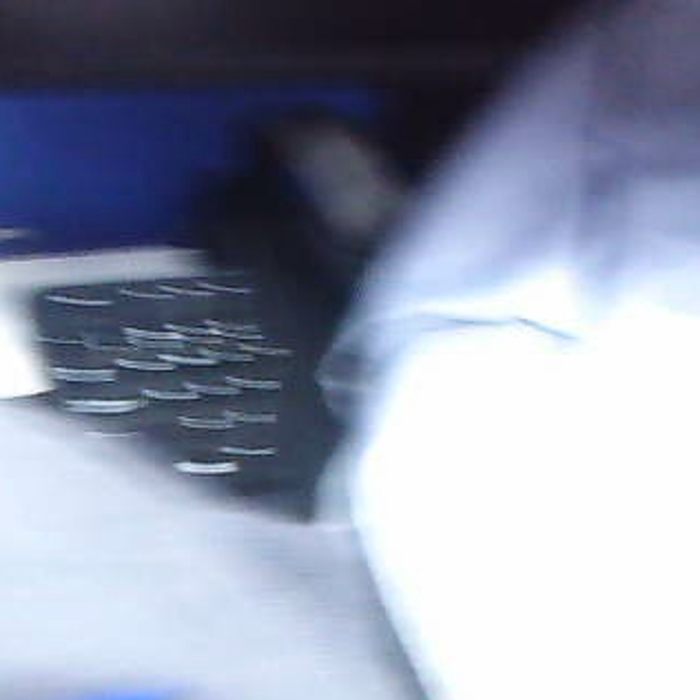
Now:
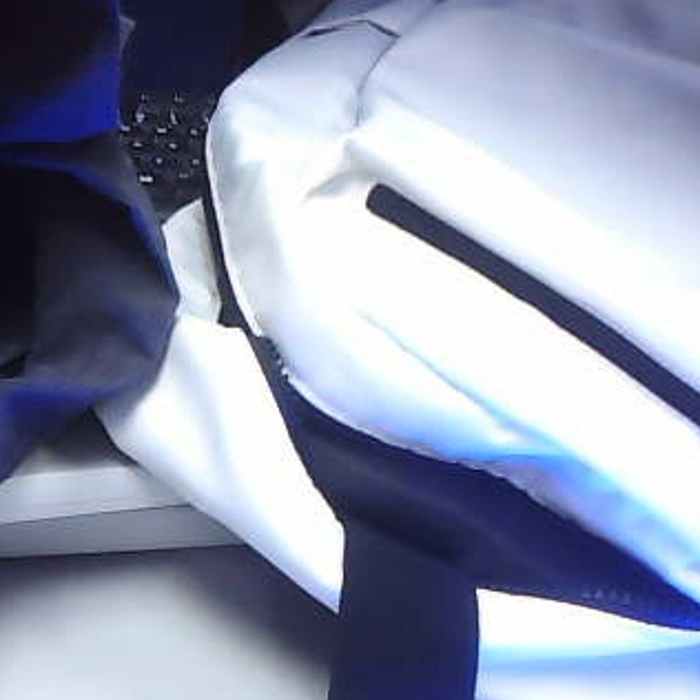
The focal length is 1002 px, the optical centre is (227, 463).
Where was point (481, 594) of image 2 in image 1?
out of view
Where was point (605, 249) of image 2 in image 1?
out of view
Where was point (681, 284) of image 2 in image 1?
out of view
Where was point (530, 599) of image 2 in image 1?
out of view
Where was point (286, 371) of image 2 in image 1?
out of view
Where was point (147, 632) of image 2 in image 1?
out of view
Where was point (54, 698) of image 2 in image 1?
out of view
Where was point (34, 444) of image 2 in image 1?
out of view
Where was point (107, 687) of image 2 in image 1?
out of view
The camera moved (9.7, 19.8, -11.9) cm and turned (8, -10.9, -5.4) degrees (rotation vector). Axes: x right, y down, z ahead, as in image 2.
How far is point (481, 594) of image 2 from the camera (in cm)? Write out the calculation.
Same point in image 1: out of view, so can't triangulate
Estimated depth ~ 27.0 cm
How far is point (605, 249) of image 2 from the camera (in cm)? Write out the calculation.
Same point in image 1: out of view, so can't triangulate
Estimated depth ~ 29.1 cm
